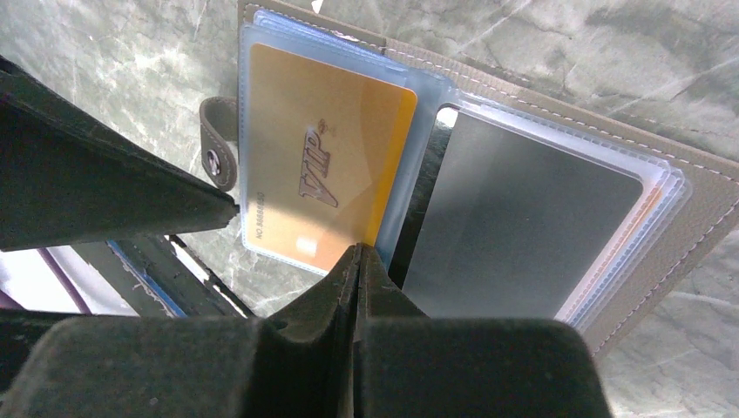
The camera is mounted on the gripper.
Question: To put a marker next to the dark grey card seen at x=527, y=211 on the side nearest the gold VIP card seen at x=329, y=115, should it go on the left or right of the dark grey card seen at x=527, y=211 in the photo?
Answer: Left

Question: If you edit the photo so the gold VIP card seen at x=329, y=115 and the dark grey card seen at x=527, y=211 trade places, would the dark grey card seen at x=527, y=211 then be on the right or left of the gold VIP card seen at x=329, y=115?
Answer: Left

